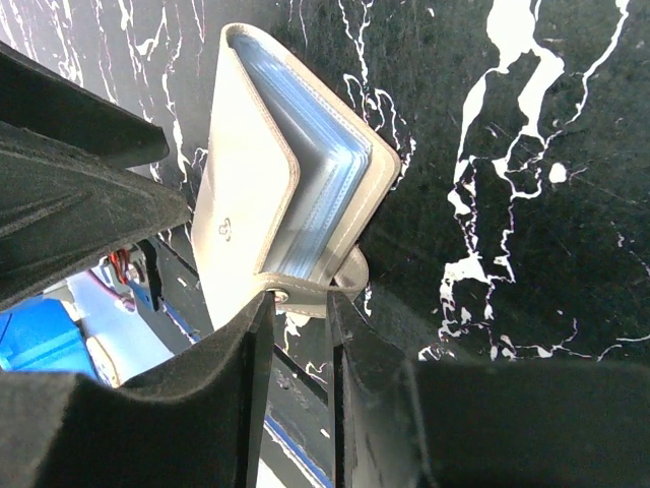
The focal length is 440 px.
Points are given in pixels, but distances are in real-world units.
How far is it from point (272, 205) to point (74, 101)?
0.355 feet

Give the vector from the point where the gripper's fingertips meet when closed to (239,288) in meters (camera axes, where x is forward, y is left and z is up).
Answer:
(0.013, 0.022, 0.003)

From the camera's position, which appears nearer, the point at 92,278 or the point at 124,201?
the point at 124,201

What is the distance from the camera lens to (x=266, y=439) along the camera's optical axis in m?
0.300

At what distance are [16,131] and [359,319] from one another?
112 mm

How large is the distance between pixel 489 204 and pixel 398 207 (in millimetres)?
31

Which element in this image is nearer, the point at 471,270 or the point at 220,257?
the point at 471,270

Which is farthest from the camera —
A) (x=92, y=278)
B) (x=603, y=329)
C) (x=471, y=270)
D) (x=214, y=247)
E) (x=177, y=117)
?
(x=92, y=278)

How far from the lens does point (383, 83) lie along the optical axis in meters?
0.130

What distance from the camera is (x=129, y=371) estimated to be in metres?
0.587

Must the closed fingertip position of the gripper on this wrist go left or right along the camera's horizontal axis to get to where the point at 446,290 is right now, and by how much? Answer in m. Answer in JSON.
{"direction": "right", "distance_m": 0.048}

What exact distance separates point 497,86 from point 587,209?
3.6 centimetres

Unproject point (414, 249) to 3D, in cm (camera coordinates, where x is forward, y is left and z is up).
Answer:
(14.5, -2.9, -0.2)

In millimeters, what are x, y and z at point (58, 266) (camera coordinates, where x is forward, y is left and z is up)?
(146, 90, -8)

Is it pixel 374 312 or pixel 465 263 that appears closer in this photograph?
pixel 465 263

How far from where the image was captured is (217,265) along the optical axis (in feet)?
0.583

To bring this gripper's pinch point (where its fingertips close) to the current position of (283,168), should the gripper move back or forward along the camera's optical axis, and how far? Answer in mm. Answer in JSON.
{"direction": "back", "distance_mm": 21}

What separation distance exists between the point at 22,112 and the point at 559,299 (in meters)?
0.203

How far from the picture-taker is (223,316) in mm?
179

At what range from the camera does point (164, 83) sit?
8.88 inches

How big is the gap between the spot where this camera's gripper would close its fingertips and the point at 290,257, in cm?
1.6

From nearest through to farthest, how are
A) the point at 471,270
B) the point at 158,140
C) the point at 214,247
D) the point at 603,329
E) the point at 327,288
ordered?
the point at 603,329 < the point at 471,270 < the point at 327,288 < the point at 214,247 < the point at 158,140

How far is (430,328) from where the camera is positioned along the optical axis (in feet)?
0.501

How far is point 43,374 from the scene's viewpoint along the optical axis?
0.034m

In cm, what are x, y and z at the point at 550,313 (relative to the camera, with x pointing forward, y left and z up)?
(11.9, -6.1, -1.9)

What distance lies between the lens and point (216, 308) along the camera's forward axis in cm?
18.4
